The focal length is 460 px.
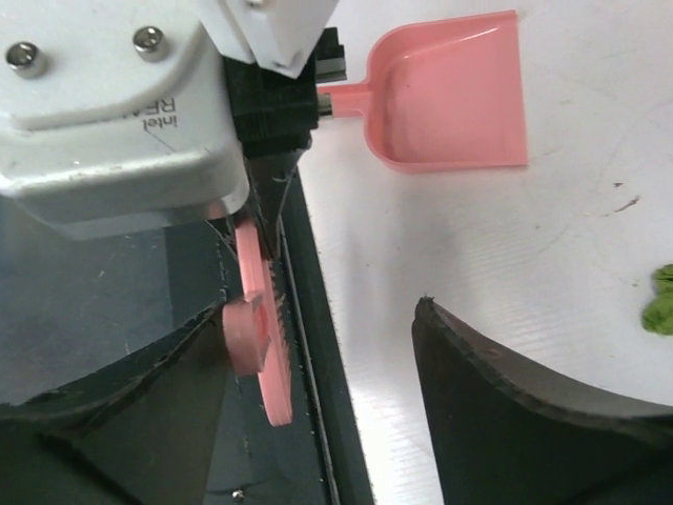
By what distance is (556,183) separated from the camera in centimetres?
33.9

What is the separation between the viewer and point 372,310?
367 millimetres

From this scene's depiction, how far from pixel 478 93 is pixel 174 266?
332mm

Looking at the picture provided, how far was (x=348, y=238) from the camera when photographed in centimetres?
39.4

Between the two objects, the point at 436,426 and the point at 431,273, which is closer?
the point at 436,426

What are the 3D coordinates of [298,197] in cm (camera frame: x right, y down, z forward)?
(-3.6, -5.2, 42.8)

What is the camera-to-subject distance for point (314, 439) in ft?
1.179

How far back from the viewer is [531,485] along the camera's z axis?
0.066 m

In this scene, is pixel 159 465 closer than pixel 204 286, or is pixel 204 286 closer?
pixel 159 465

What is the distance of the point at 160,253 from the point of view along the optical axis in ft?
1.562

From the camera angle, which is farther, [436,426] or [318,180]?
[318,180]

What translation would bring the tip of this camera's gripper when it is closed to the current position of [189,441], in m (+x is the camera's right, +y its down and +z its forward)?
(-0.029, 0.024, -0.046)

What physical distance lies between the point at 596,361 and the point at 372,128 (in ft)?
0.793

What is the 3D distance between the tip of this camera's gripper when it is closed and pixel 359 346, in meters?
0.222

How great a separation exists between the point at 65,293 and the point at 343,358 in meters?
0.359

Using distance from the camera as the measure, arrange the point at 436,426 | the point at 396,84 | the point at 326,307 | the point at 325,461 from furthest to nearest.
1. the point at 396,84
2. the point at 326,307
3. the point at 325,461
4. the point at 436,426

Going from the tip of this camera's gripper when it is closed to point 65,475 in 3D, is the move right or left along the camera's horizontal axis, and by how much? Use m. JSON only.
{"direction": "left", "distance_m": 0.030}

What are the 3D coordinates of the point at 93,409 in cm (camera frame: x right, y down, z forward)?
(-3.3, 2.2, 6.1)

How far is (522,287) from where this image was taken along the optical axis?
1.076ft

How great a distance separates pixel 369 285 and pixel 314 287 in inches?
2.02

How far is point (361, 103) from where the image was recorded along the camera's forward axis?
1.282 ft

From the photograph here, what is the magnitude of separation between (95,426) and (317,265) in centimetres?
34.2

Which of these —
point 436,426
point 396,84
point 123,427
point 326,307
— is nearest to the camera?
point 123,427

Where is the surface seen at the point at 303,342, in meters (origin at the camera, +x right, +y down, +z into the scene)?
(-0.029, 0.077, 0.389)

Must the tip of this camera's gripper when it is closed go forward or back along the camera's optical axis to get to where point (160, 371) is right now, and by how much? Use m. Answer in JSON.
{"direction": "back", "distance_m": 0.064}

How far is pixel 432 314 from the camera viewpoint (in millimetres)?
129

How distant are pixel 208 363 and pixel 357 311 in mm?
259
